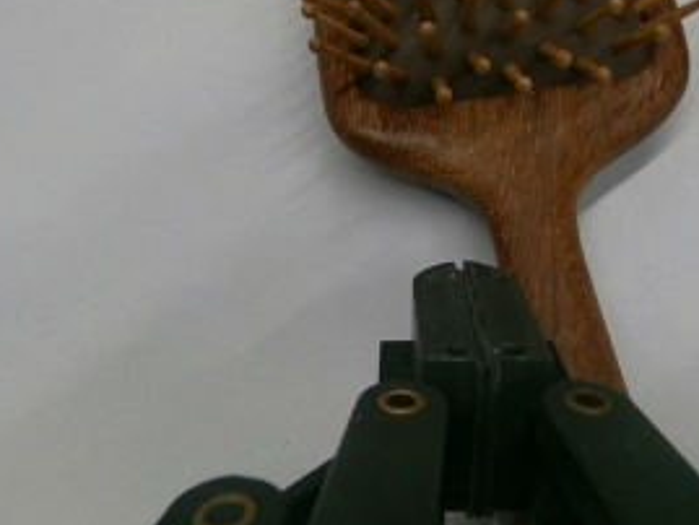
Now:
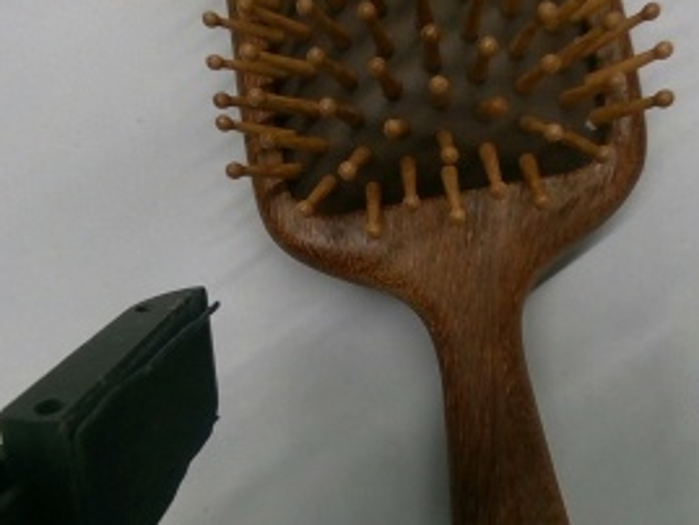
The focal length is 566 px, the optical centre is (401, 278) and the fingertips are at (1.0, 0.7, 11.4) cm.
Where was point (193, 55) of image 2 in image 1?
[261, 26]
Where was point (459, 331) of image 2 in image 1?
[518, 209]
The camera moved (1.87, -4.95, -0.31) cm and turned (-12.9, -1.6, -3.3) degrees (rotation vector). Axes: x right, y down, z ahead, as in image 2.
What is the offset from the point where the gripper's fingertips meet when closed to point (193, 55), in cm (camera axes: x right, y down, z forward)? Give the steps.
Same point in image 1: (261, 26)
Lens distortion: small
Without the rotation = (261, 26) rotated by (12.9, 1.6, 3.3) degrees = (280, -153)
Parallax in y = -153 − 55 = -208 px
Pixels from centre = -153 − 278 = -431 px
Depth = (focal length × move down − pixels from centre × move ahead) / parallax = (566 × (-4.95) − (-431) × (-0.31)) / (-208) = (-2801.7 − 133.61) / (-208) = -2935.31 / (-208) = 14.1 cm
Right of the camera = (x − centre x) × depth / focal length = (193 − 401) × 14.1 / 566 = -5.2 cm
Down from the camera = (y − centre y) × depth / focal length = (55 − 278) × 14.1 / 566 = -5.6 cm
From the fingertips = (right, down, depth) − fingertips = (-5.2, -5.6, 14.1) − (1.0, 0.7, 11.4) = (-6.2, -6.3, 2.7) cm
Between the fingers? no
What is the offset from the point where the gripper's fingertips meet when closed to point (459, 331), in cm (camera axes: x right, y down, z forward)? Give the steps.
Same point in image 1: (518, 209)
Lens distortion: small
Without the rotation = (518, 209) rotated by (12.9, 1.6, 3.3) degrees = (549, 81)
Parallax in y = 81 − 331 = -250 px
Pixels from centre = 81 − 278 = -197 px
Depth = (focal length × move down − pixels from centre × move ahead) / parallax = (566 × (-4.95) − (-197) × (-0.31)) / (-250) = (-2801.7 − 61.07) / (-250) = -2862.77 / (-250) = 11.5 cm
Right of the camera = (x − centre x) × depth / focal length = (459 − 401) × 11.5 / 566 = 1.2 cm
Down from the camera = (y − centre y) × depth / focal length = (331 − 278) × 11.5 / 566 = 1.1 cm
From the fingertips = (right, down, depth) − fingertips = (1.2, 1.1, 11.5) − (1.0, 0.7, 11.4) = (0.2, 0.4, 0.1) cm
Between the fingers? yes
